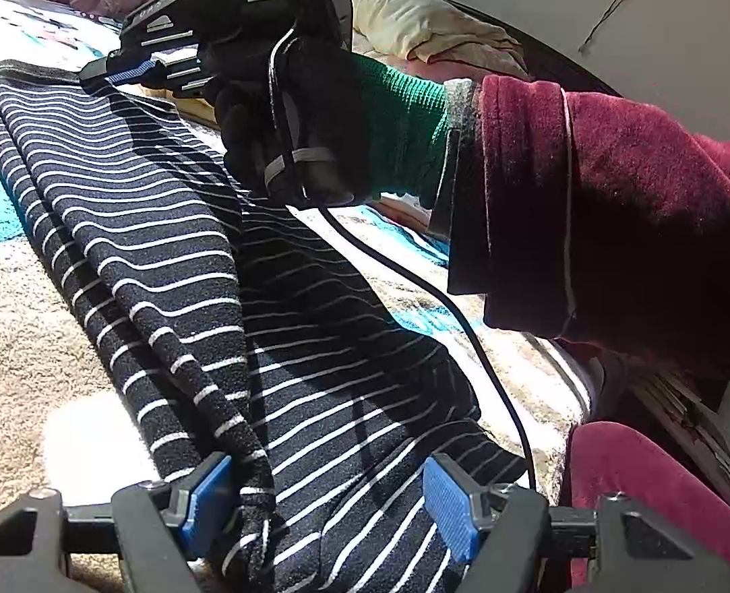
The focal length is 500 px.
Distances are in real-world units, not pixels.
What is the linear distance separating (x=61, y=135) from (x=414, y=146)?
0.638ft

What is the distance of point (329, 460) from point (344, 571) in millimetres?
47

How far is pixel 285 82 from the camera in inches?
9.19

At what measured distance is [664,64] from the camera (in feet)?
3.83

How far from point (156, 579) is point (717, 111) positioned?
5.236ft

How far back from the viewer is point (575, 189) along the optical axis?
195 millimetres

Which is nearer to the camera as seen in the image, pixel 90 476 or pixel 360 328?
pixel 90 476

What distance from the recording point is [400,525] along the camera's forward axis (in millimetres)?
167

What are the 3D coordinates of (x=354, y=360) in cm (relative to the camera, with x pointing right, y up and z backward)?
(-0.5, -3.3, -25.7)

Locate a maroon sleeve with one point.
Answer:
[666,238]

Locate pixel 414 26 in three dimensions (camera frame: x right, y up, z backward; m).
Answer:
(0.098, 0.509, -0.846)

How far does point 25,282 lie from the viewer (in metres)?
0.16

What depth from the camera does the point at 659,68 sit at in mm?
1179

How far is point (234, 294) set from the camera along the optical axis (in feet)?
0.65

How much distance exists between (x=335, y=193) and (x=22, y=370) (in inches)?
6.47

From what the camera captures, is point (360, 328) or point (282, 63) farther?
point (360, 328)

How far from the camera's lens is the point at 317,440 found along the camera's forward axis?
183mm

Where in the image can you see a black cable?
(463, 320)

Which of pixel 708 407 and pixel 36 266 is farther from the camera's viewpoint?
pixel 708 407
